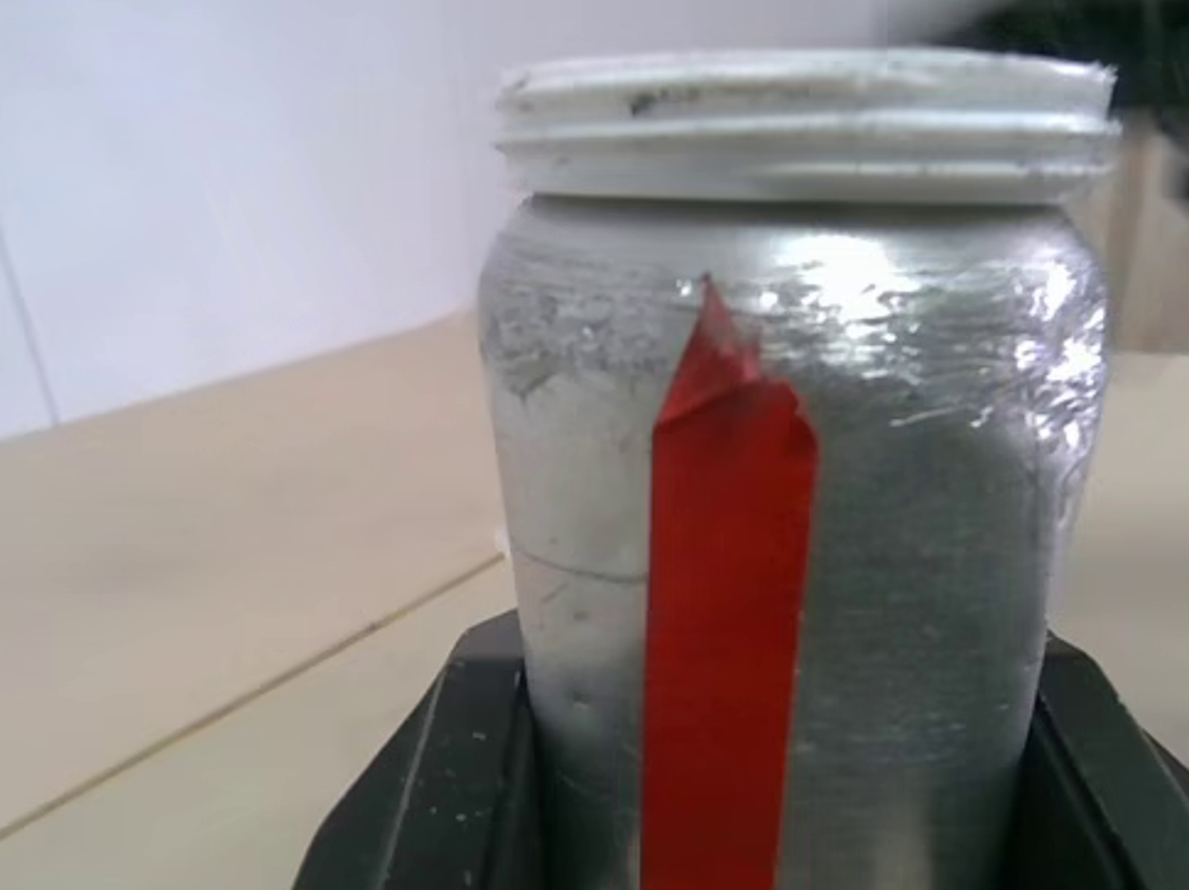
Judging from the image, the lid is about 0.039 metres long.
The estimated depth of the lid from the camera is 0.055 metres.
